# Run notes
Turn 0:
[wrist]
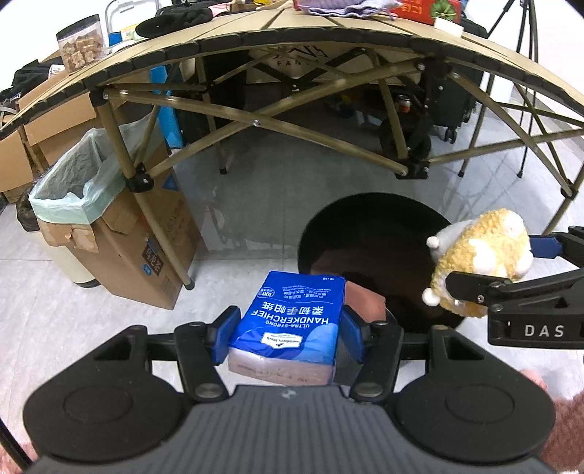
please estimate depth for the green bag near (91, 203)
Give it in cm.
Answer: 30.7
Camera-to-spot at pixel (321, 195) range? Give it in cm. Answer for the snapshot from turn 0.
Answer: 77.6
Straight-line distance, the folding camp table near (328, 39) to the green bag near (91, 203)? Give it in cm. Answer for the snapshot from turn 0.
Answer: 35.4
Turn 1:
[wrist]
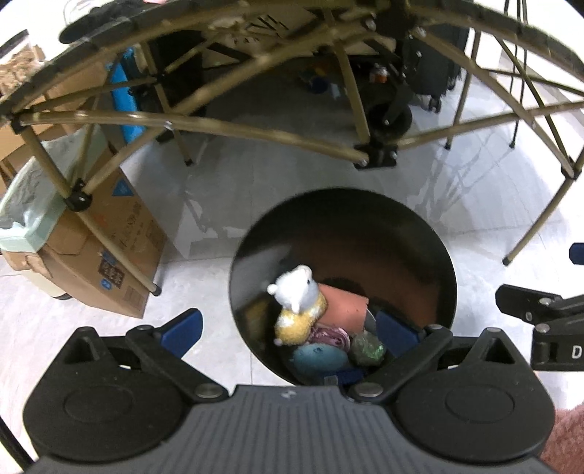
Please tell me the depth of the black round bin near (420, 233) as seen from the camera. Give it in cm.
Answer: 27.9
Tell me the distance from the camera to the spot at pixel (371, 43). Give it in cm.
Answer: 55.5
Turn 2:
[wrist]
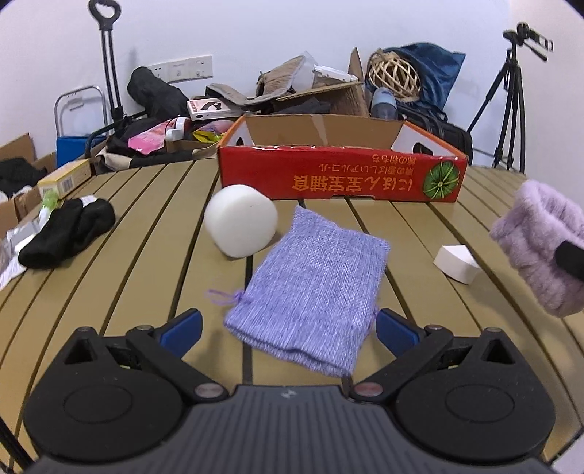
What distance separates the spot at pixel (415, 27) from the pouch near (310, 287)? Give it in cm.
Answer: 122.0
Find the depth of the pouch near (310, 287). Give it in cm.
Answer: 18.3
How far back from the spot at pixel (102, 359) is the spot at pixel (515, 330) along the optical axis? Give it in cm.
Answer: 10.4
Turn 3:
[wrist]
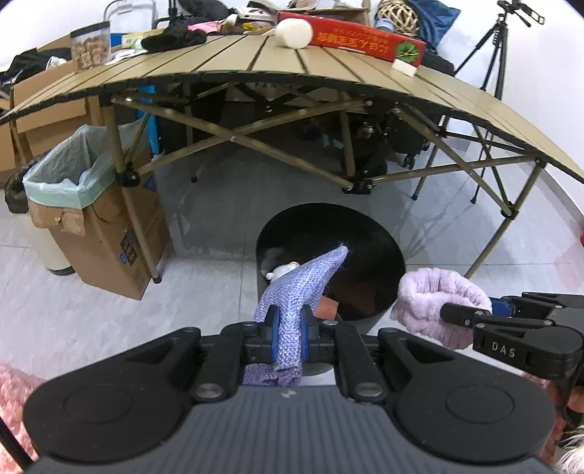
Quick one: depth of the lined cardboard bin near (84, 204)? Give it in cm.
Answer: 35.0
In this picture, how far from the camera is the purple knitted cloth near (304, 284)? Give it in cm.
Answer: 14.0
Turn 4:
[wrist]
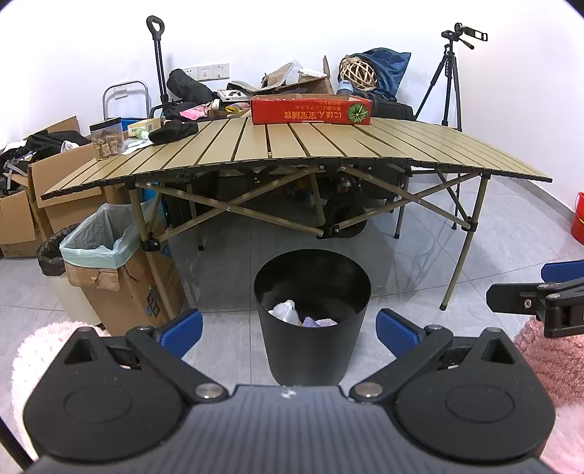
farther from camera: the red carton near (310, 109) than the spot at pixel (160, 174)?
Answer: Yes.
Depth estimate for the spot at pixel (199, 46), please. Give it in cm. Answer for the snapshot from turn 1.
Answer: 47.9
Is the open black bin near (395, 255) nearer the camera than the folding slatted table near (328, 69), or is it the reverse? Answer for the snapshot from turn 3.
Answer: folding slatted table
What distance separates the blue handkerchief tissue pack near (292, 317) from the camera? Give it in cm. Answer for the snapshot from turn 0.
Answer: 13.5
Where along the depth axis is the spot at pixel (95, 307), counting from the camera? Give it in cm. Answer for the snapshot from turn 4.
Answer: 60.7
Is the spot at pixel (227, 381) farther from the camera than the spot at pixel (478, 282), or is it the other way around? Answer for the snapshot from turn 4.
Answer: spot at pixel (478, 282)
